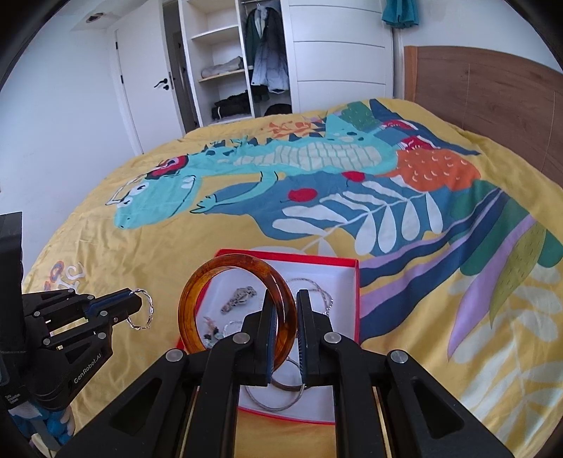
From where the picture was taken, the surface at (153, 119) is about 156 cm away.
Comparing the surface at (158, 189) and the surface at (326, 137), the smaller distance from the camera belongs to the surface at (158, 189).
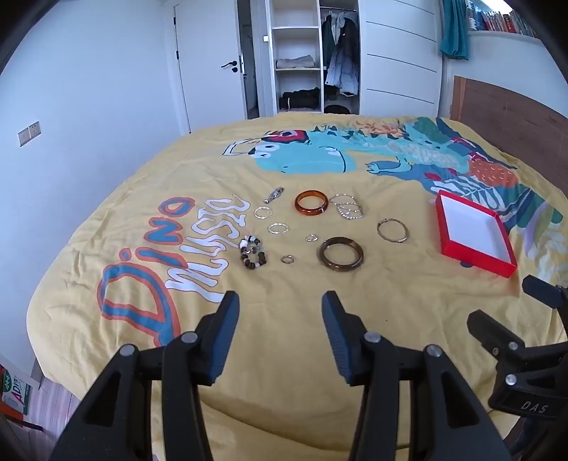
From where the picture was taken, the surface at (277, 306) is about 29 cm away.
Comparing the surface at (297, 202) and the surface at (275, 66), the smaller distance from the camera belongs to the surface at (297, 202).
